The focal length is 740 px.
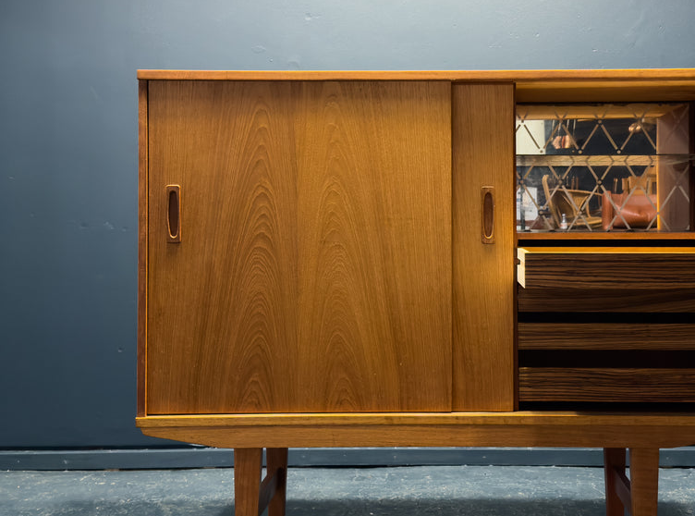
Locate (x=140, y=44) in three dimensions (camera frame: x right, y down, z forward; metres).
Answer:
(-0.74, -0.77, 2.80)

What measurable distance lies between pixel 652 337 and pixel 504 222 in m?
0.41

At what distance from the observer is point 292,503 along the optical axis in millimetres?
2354

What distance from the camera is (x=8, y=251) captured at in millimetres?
2855

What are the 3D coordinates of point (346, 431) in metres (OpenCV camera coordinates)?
(0.00, 0.38, 1.65)

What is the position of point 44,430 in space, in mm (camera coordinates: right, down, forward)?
(-1066, 616, 2838)

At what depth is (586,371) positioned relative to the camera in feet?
5.14

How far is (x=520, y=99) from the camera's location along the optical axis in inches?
70.1

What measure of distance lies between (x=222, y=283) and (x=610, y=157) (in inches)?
38.3

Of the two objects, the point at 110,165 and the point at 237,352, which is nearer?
the point at 237,352

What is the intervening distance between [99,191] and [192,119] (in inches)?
50.1

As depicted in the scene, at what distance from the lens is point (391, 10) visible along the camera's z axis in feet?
8.83

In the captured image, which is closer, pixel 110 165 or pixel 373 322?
pixel 373 322

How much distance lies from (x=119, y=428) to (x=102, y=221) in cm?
75

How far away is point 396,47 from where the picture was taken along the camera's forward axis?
2.69 metres

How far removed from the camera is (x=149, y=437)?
281cm

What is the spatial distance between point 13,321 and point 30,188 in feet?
1.58

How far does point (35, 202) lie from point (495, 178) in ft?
6.20

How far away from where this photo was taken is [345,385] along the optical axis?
165 cm

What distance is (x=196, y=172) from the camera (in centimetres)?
168

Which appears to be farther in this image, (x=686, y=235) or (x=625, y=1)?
(x=625, y=1)
